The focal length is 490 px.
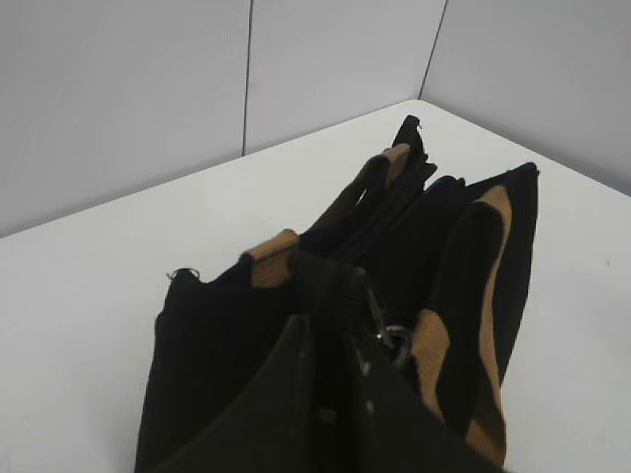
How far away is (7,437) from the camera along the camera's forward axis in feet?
1.058

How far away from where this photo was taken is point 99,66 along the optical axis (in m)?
0.450

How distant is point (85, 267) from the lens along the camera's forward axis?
0.451m

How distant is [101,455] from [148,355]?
0.080 meters

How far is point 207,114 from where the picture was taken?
1.884ft

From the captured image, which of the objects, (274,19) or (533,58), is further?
(533,58)

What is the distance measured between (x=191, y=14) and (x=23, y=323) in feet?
1.059

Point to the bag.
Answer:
(197, 345)

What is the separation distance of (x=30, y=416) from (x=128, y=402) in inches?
2.42

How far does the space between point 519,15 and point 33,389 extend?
79.1 centimetres

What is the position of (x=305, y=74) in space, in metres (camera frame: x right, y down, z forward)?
(-0.014, -0.221, 0.663)

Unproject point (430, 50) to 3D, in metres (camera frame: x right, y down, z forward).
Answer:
(0.205, -0.332, 0.871)

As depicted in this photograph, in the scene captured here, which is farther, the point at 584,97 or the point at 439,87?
the point at 439,87

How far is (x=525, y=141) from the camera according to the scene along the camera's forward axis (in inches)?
32.74

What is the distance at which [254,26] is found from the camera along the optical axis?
55.6 centimetres

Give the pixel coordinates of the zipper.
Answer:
(386, 333)

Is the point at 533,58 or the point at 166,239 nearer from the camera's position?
the point at 166,239

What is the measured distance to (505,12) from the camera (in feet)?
2.518

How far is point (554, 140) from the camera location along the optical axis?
2.612ft
